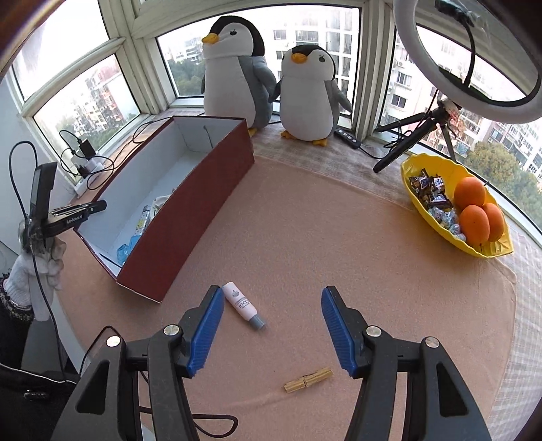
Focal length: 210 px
Query: What distance separates the wooden clothespin at (308,380) from the camera (mm)? Number only.
Result: 201
Query: Report the depth value at the spot at pixel (129,230). Give it in mm. Number only.
Result: 346
Query: Any idea how far the spot at pixel (377,154) is from the small white tube at (242,304) (mm)? Number only.
Result: 396
Query: Find the depth of the small white tube at (242,304). Give it in mm. Number only.
Result: 249
